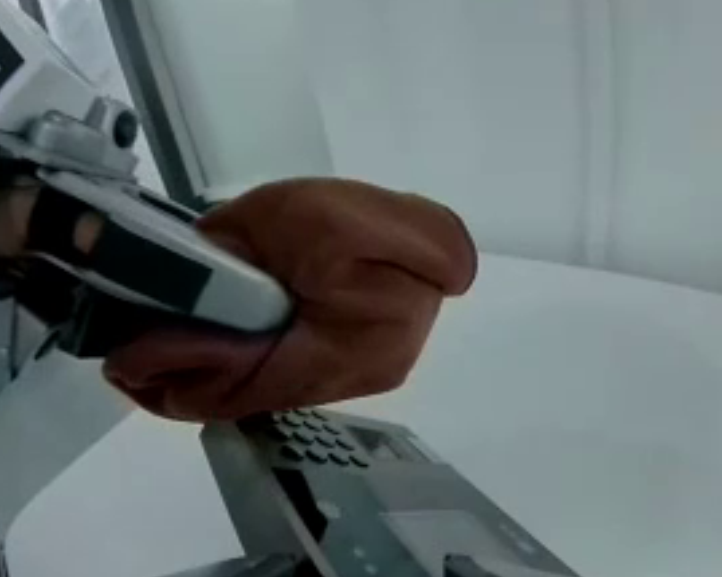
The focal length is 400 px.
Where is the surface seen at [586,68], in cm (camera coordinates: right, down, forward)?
(23.5, -24.0, 38.5)

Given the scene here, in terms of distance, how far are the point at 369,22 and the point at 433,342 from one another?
1.334ft

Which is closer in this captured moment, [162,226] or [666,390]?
[162,226]

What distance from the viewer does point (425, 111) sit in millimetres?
511

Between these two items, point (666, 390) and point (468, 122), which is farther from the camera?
point (468, 122)

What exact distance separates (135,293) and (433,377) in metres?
0.26

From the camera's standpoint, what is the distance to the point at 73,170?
0.14 m

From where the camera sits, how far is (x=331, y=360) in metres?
0.15

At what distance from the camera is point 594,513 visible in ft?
0.62

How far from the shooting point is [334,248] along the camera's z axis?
0.14 metres

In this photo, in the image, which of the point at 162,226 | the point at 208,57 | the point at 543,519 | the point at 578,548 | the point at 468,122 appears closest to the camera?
the point at 162,226

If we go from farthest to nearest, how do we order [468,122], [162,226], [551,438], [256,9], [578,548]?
[256,9], [468,122], [551,438], [578,548], [162,226]

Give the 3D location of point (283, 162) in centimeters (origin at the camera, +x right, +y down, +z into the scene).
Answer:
(-21.4, -35.5, 112.4)

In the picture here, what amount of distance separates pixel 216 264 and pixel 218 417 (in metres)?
0.06

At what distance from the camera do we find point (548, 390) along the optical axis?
287 millimetres

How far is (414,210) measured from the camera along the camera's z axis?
151mm

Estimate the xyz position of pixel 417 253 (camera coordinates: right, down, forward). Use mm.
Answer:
(20, -12, 144)

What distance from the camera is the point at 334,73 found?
53.7cm

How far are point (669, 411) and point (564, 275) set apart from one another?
0.742 feet

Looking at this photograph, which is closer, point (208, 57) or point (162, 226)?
point (162, 226)

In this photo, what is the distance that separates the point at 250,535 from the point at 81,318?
13.2 cm

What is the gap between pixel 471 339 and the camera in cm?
36.8

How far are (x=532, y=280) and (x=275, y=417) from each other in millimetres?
369
